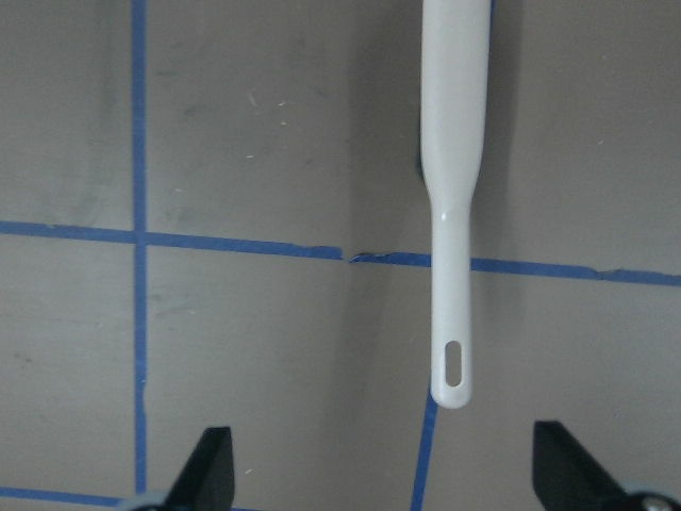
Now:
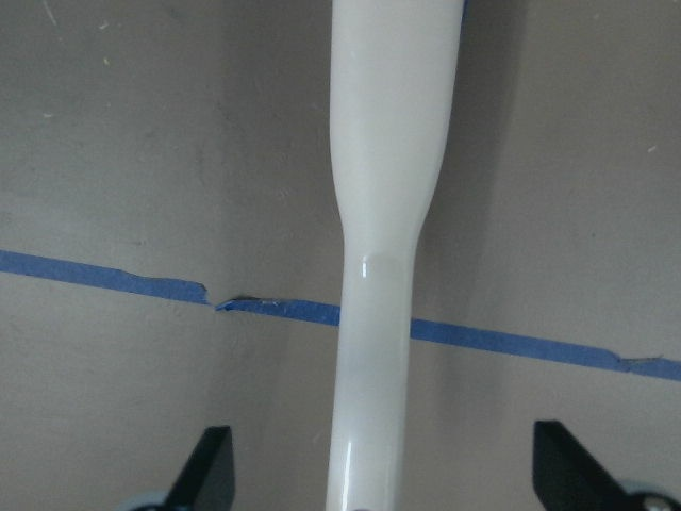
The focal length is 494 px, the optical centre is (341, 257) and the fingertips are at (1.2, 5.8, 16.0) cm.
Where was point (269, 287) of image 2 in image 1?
[379, 246]
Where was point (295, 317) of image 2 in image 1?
[395, 263]
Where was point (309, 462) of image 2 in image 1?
[407, 356]
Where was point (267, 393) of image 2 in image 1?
[380, 313]
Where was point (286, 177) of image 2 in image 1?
[387, 179]
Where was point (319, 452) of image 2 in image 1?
[414, 349]
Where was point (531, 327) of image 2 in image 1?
[540, 256]
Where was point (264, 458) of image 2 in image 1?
[378, 356]
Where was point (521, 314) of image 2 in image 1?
[533, 248]
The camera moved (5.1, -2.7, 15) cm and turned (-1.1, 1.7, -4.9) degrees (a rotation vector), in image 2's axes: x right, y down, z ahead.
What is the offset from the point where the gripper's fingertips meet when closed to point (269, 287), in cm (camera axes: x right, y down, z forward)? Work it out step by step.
In image 1: (379, 246)
Lens distortion: small
With the camera's turn undone = (379, 246) rotated by (1.1, -1.7, 4.9) degrees = (366, 239)
Disparity in x = 366 − 269 = 97 px
Pixels from centre = 366 − 341 = 25 px
Depth = (focal length × move right − pixels from centre × move ahead) / disparity = (494 × 5.1 − 25 × 15) / 97 = (2519.4 − 375) / 97 = 2144.4 / 97 = 22.1 cm
Right of the camera = (x − centre x) × depth / focal length = (269 − 341) × 22.1 / 494 = -3.2 cm
Down from the camera = (y − centre y) × depth / focal length = (287 − 257) × 22.1 / 494 = 1.3 cm
Offset = (right, down, depth) − fingertips = (-3.2, 1.3, 22.1) − (1.2, 5.8, 16.0) = (-4.4, -4.5, 6.1) cm
Would closing now pinch that exact spot? no
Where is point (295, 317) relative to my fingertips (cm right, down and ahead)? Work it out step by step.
In image 1: (395, 263)
Lens distortion: small
With the camera's turn undone = (395, 263) rotated by (1.1, -1.7, 4.9) degrees = (380, 257)
Disparity in x = 380 − 295 = 85 px
Pixels from centre = 380 − 341 = 39 px
Depth = (focal length × move right − pixels from centre × move ahead) / disparity = (494 × 5.1 − 39 × 15) / 85 = (2519.4 − 585) / 85 = 1934.4 / 85 = 22.8 cm
Right of the camera = (x − centre x) × depth / focal length = (295 − 341) × 22.8 / 494 = -2.1 cm
Down from the camera = (y − centre y) × depth / focal length = (317 − 257) × 22.8 / 494 = 2.8 cm
Offset = (right, down, depth) − fingertips = (-2.1, 2.8, 22.8) − (1.2, 5.8, 16.0) = (-3.3, -3.0, 6.8) cm
Would closing now pinch that exact spot? no
